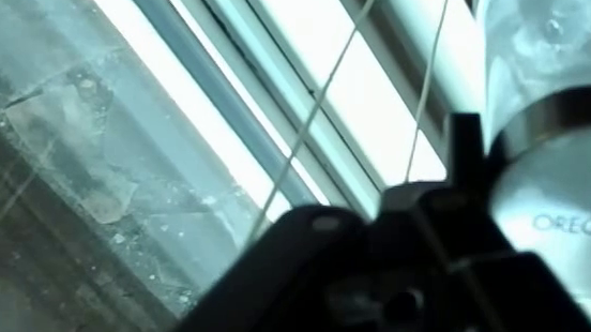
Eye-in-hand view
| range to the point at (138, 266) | 201.1 centimetres |
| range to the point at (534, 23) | 16.8 centimetres |
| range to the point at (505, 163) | 13.8 centimetres |
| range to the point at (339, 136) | 40.2 centimetres |
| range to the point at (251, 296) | 10.6 centimetres |
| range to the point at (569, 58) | 15.1 centimetres |
